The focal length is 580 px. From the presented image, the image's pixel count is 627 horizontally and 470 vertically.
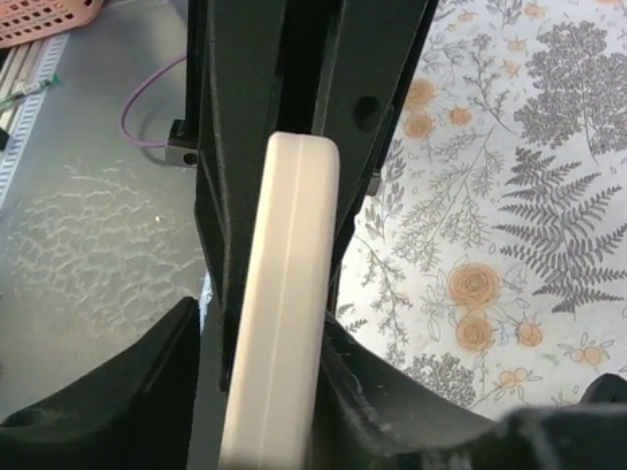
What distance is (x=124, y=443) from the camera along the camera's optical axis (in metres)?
0.061

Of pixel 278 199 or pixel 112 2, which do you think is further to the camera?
pixel 112 2

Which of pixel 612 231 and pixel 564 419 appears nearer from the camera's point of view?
pixel 564 419

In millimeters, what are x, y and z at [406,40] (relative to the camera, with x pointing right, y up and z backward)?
(24, 51, -155)

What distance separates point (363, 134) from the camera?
6.34 inches

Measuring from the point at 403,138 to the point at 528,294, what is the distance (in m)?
0.194

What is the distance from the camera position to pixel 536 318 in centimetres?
46.5

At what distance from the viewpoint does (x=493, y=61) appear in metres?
0.591

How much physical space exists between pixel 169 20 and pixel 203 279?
0.418 meters

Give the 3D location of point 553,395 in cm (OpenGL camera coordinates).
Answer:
(17.2, -11.6, -43.7)

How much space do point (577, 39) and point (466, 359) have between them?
0.325 m

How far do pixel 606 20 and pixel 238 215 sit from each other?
0.542 meters

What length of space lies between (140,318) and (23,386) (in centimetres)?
15.1

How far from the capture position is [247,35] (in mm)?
152

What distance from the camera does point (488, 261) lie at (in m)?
0.498

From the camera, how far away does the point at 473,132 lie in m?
0.560

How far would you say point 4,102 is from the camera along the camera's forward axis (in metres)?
0.829

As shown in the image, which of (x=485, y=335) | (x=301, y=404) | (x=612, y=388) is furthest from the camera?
(x=485, y=335)

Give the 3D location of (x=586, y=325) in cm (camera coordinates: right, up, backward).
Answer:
(20.1, -6.8, -45.3)

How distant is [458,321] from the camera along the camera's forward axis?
482 millimetres

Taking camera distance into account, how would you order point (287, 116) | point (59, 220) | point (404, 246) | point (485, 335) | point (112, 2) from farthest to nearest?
point (112, 2) → point (59, 220) → point (404, 246) → point (485, 335) → point (287, 116)

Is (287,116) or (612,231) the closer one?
(287,116)

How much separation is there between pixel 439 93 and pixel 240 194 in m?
0.476
